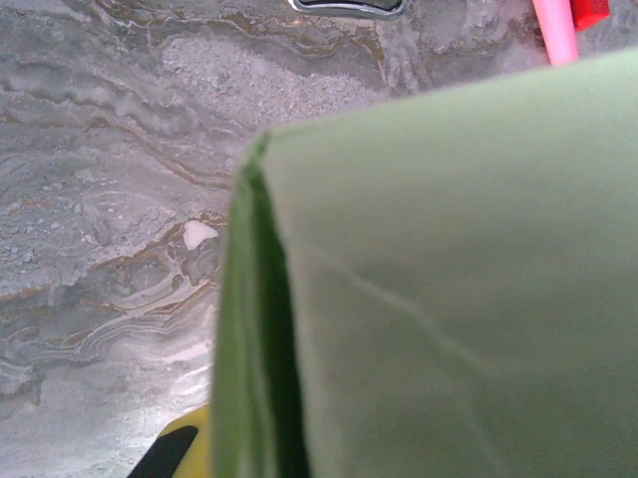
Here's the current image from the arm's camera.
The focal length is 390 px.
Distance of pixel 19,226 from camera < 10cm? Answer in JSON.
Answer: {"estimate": false}
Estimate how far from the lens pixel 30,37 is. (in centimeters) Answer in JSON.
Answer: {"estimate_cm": 23.2}
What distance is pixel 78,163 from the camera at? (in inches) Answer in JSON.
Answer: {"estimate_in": 9.4}
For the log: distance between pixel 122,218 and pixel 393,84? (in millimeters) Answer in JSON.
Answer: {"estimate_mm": 226}
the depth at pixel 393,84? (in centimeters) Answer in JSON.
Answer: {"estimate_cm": 31.5}
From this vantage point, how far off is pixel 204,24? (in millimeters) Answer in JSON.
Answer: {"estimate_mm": 266}
